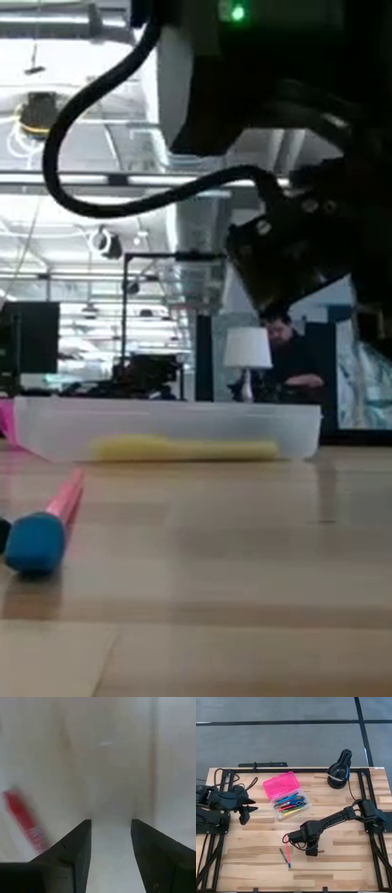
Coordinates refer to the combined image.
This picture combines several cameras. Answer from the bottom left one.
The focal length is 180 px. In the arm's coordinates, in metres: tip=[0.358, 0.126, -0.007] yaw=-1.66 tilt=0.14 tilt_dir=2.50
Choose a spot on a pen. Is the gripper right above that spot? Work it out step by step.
Pen: at (24, 825)
Where the gripper would land: (111, 822)
Error right in the picture ≈ -0.057 m
Error up in the picture ≈ -0.004 m
Picture right, in the arm's axes = (cos(yaw), sin(yaw)) = (cos(-1.66), sin(-1.66)) = (-0.089, -0.996)
Picture up, in the arm's axes = (-sin(yaw), cos(yaw)) = (0.996, -0.089)
Move = error right × picture right + error up × picture up = -0.057 × (-0.089, -0.996) + (-0.004) × (0.996, -0.089) = (0.001, 0.057) m
New position = tip + move = (0.358, 0.126) + (0.001, 0.057) = (0.359, 0.183) m
Length of the move = √(0.001² + 0.057²) = 0.057 m
Lined up (within 0.02 m)? 0.057 ≥ 0.02, so no
